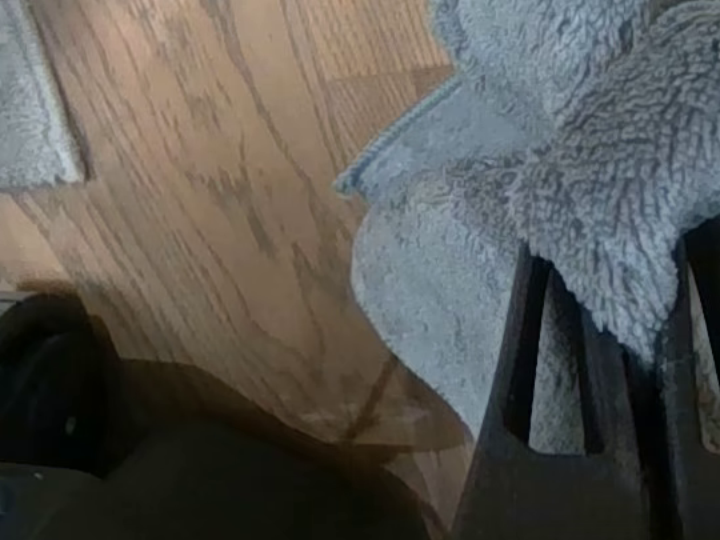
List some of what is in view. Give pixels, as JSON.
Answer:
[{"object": "grey cloth", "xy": [618, 42]}]

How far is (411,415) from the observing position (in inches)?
22.19

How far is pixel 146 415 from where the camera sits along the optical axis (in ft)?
1.994

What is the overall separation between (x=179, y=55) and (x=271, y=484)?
242 millimetres

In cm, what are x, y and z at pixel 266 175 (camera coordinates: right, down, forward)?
(-5.1, -5.4, 49.8)

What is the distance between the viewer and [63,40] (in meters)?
0.483

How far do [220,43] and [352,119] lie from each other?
0.253 ft

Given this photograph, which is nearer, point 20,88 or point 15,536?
point 15,536

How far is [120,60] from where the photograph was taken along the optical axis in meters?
0.481

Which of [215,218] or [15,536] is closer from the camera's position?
[15,536]

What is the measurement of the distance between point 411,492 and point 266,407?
111 millimetres

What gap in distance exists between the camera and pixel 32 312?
1.714ft

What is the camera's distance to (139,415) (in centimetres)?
60.8

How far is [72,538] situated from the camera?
375 mm

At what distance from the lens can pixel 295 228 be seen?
1.678 ft

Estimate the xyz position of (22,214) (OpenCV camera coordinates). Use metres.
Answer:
(-0.192, -0.035, 0.547)

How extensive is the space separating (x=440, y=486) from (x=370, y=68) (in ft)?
0.934
